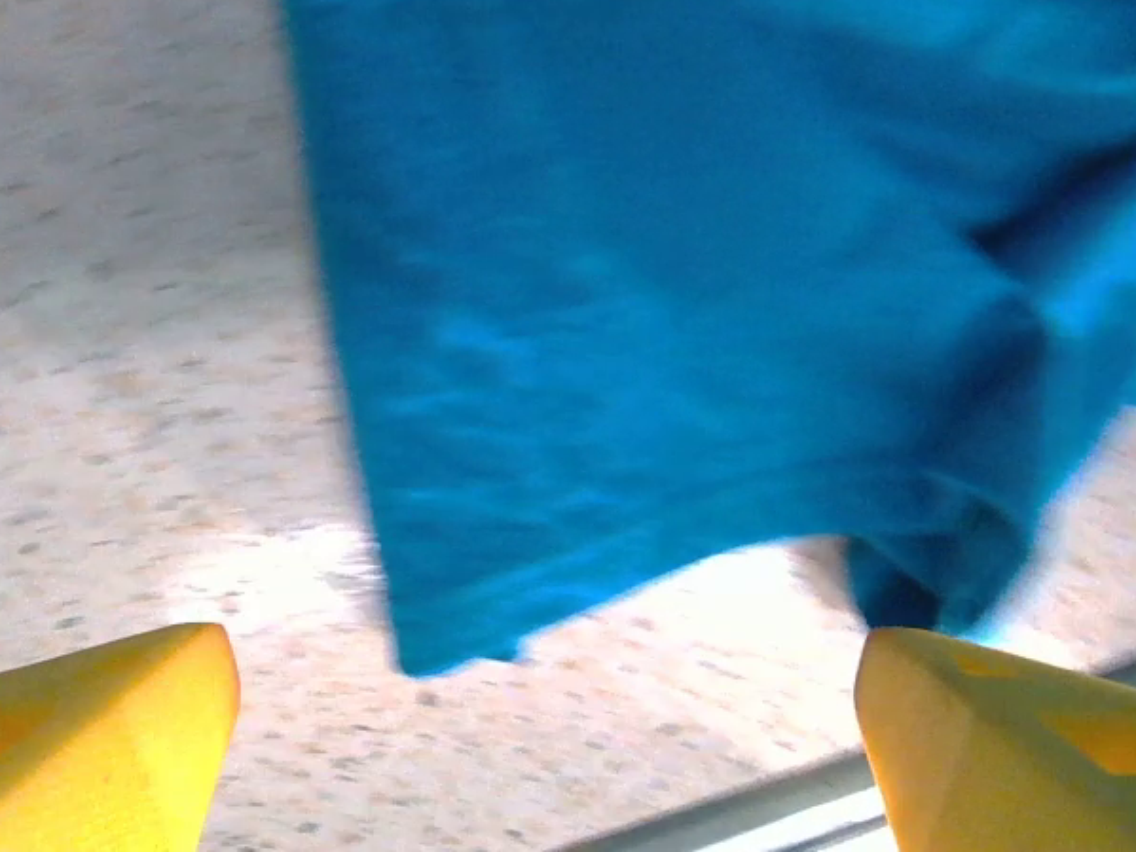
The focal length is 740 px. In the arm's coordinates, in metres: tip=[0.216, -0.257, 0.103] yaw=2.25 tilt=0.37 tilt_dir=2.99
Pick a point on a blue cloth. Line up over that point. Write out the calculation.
Blue cloth: at (729, 243)
Spot straight below the gripper: (446, 462)
Error right in the image ~ 0.069 m
Error up in the image ~ 0.050 m
Image right, in the arm's axes = (cos(yaw), sin(yaw)) = (cos(2.25), sin(2.25)) = (-0.628, 0.778)
Image up, in the arm's axes = (-sin(yaw), cos(yaw)) = (-0.778, -0.628)
Move = error right * image right + error up * image up = 0.069 * (-0.628, 0.778) + 0.050 * (-0.778, -0.628) = (-0.082, 0.022) m
Goal = tip + move = (0.216, -0.257) + (-0.082, 0.022) = (0.134, -0.235) m
Distance to move = sqrt((-0.082)**2 + 0.022**2) = 0.085 m
Lined up to begin with (within 0.02 m)? 0.085 >= 0.02, so no
